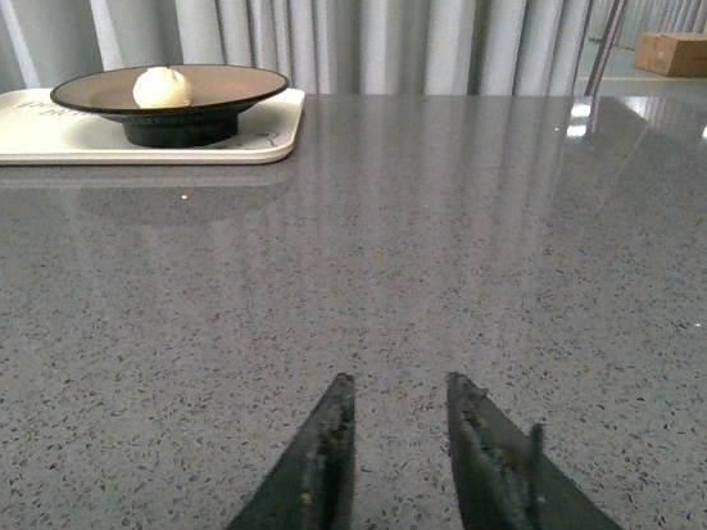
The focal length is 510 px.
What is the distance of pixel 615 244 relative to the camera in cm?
32.7

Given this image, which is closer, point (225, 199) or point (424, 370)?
point (424, 370)

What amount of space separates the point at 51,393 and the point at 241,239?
0.149m

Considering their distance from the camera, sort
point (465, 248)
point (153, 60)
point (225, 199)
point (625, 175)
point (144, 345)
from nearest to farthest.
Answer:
point (144, 345) < point (465, 248) < point (225, 199) < point (625, 175) < point (153, 60)

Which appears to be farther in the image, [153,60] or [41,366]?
[153,60]

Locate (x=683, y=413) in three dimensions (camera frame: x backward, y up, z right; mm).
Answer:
(-199, -58, 129)

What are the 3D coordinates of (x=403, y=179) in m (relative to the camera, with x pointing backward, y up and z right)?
(-0.428, 0.072, 0.042)

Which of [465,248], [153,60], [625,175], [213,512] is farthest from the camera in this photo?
[153,60]

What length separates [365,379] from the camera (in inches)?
8.42

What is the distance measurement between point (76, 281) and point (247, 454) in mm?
165

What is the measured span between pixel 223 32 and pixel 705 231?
0.597m

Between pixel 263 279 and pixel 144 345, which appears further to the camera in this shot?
pixel 263 279

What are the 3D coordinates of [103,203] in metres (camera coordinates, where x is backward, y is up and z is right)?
(-0.376, 0.046, -0.186)

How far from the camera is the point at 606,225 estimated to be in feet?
1.156

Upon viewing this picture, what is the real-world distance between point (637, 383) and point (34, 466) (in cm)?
23.5

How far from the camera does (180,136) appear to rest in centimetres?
47.1

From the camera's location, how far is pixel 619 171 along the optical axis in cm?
45.1

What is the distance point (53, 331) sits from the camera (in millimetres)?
240

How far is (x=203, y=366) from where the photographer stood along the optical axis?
21.9 centimetres

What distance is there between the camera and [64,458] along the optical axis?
17.6cm

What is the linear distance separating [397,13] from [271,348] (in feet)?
1.912

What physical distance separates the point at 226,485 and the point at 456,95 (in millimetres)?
667

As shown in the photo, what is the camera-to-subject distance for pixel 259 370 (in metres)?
0.218
